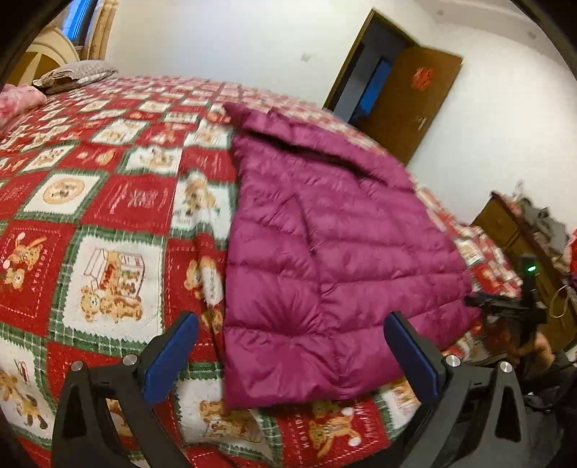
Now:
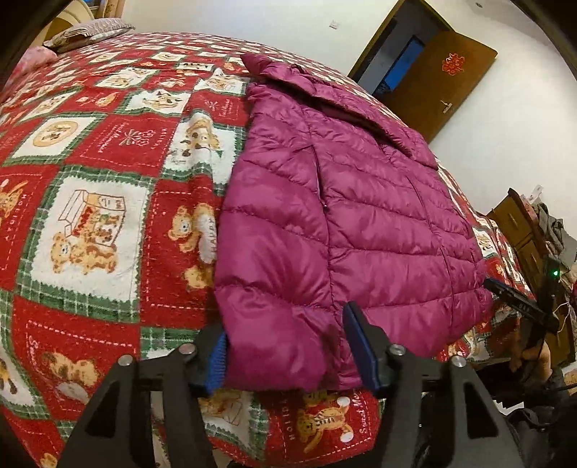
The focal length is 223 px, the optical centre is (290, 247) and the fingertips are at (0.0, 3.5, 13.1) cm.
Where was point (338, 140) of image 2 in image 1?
[318, 184]
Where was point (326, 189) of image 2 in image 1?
[311, 233]
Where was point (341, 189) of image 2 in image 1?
[324, 232]
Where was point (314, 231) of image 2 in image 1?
[304, 273]
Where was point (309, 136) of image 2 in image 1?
[292, 186]
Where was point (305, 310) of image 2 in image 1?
[302, 339]
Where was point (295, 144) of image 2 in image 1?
[280, 197]
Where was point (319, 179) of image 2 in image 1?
[305, 225]
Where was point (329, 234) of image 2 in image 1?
[318, 273]
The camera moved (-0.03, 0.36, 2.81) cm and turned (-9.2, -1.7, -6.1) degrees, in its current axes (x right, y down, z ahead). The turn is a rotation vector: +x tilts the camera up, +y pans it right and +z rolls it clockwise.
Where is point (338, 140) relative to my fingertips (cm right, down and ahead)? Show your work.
In image 1: (318, 184)
Lens distortion: too large to triangulate
Estimated depth ≈ 21.3 cm
Right of the camera ≈ 5.1 cm
Down from the camera ≈ -11.5 cm
From the fingertips = (right, down, depth) - fingertips = (5.1, -11.5, 21.3) - (0.0, 3.5, 13.1) = (5.1, -15.0, 8.2) cm
Between the fingers? no
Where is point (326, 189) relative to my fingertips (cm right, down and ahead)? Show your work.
In image 1: (311, 233)
Lens distortion: too large to triangulate
Estimated depth ≈ 16.2 cm
Right of the camera ≈ 2.7 cm
Down from the camera ≈ -4.4 cm
From the fingertips = (right, down, depth) - fingertips = (2.7, -4.4, 16.2) - (0.0, 3.5, 13.1) = (2.7, -7.9, 3.1) cm
Between the fingers? no
